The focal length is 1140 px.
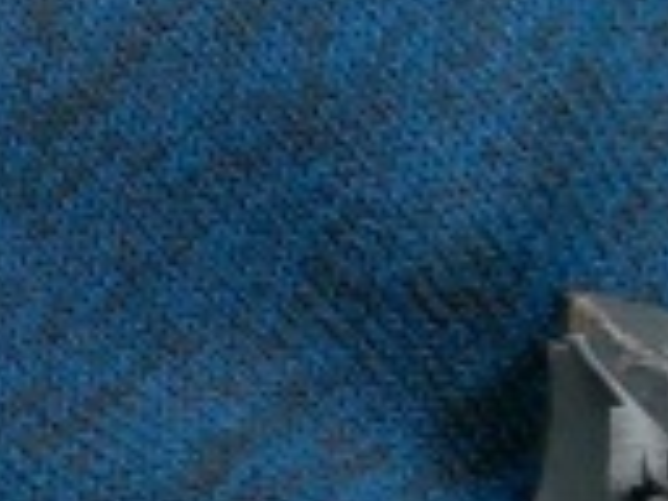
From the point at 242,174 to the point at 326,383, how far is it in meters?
0.024

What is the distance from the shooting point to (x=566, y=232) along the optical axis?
0.381 feet

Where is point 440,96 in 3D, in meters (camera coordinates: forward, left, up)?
(0.124, -0.010, 0.016)

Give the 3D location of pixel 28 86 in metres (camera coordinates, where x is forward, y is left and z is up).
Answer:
(0.112, 0.031, 0.017)

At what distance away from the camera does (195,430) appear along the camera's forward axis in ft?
0.329

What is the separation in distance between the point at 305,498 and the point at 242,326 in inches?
0.80

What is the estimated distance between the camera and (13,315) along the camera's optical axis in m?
0.104

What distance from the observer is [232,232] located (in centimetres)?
11.6

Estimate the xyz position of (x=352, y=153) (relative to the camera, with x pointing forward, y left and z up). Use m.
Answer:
(0.120, -0.001, 0.010)

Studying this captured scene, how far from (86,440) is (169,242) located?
25mm

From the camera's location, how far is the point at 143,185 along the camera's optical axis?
11.5 cm

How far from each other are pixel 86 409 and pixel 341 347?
26 millimetres

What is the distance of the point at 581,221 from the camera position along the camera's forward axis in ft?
0.386

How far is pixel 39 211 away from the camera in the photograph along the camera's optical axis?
0.362 feet

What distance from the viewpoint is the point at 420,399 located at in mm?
108

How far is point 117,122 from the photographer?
11.5cm
